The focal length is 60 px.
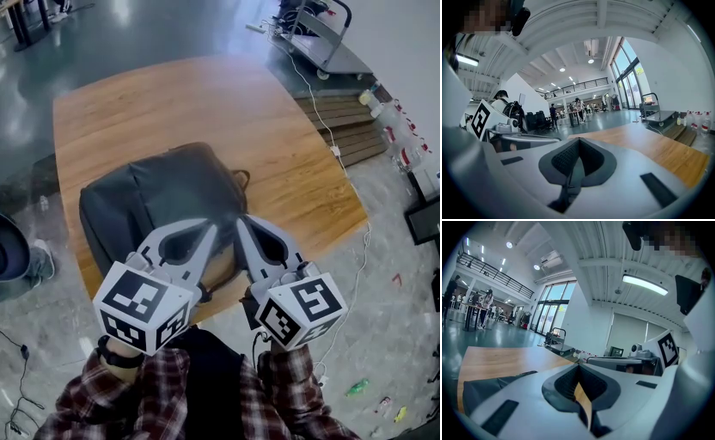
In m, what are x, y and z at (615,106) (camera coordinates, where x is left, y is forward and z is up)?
(-3.237, 5.438, 0.087)

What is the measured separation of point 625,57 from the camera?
291.2cm

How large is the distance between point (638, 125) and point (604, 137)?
49.1 cm

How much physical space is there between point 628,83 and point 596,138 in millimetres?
4644

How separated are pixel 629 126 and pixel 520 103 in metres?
3.15

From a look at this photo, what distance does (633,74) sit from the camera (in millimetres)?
2737

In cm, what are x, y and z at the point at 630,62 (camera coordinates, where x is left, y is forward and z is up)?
(-290.2, 266.0, 253.7)

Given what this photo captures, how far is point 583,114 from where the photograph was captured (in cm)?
359.5

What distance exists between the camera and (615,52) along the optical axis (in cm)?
354.1

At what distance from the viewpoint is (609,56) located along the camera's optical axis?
421.5cm

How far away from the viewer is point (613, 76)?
5185 millimetres

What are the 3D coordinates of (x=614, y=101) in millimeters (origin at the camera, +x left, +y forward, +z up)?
(-3169, 5387, 510)

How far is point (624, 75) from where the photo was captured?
3.65m

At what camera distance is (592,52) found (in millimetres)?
4168

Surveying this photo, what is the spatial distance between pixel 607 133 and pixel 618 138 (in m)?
0.19

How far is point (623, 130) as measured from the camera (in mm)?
717
